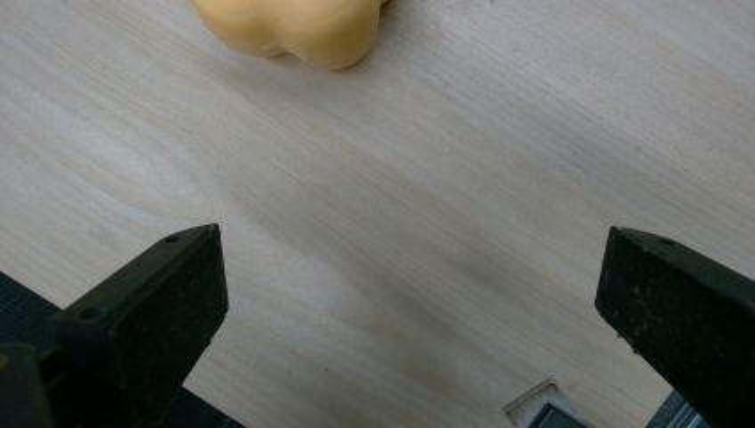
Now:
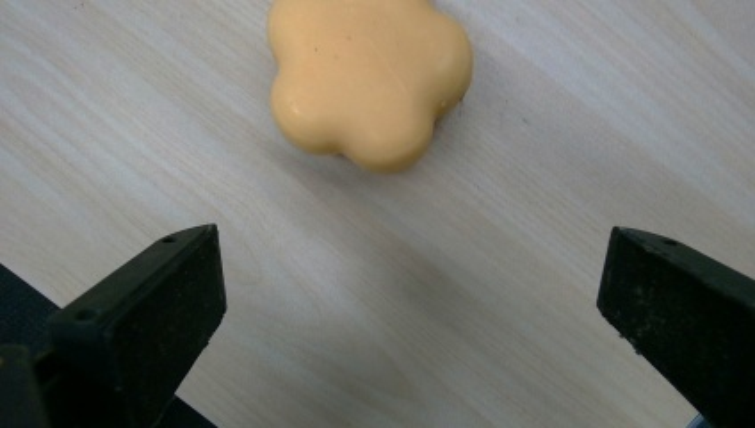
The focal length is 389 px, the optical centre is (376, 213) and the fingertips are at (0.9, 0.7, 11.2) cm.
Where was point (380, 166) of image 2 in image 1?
[318, 42]
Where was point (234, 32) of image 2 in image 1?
out of view
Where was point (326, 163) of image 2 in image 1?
[272, 73]
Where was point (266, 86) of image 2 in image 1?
out of view
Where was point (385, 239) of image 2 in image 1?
[347, 154]
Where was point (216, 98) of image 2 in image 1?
[143, 15]
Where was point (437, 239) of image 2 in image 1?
[405, 147]
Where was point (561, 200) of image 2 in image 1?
[543, 87]
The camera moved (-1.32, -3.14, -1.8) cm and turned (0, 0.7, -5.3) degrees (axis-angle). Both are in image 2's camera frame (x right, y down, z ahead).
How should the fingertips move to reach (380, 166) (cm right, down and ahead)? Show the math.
In image 1: (318, 42)
Lens distortion: small
With the camera's turn undone = (318, 42) rotated by (0, -0.7, 5.3) degrees = (329, 37)
Shift in y = 37 - 166 = -129 px
Pixels from centre = 37 - 213 = -176 px
Depth = (focal length * move down - pixels from centre * move ahead) / shift = (389 * (-3.14) - (-176) * (-1.8)) / (-129) = (-1221.46 - 316.8) / (-129) = -1538.26 / (-129) = 11.9 cm
Right of the camera = (x - centre x) * depth / focal length = (380 - 376) * 11.9 / 389 = 0.1 cm
Down from the camera = (y - centre y) * depth / focal length = (166 - 213) * 11.9 / 389 = -1.4 cm
From the fingertips = (right, down, depth) - fingertips = (0.1, -1.4, 11.9) - (0.9, 0.7, 11.2) = (-0.8, -2.1, 0.7) cm
Between the fingers? maybe
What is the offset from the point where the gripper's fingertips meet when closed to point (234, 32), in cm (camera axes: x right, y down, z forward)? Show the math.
In image 1: out of view, so can't triangulate
Depth ≈ 14.6 cm
Right of the camera = (x - centre x) * depth / focal length = (234 - 376) * 14.6 / 389 = -5.3 cm
Down from the camera = (y - centre y) * depth / focal length = (32 - 213) * 14.6 / 389 = -6.8 cm
From the fingertips = (right, down, depth) - fingertips = (-5.3, -6.8, 14.6) - (0.9, 0.7, 11.2) = (-6.2, -7.5, 3.4) cm
Between the fingers? no
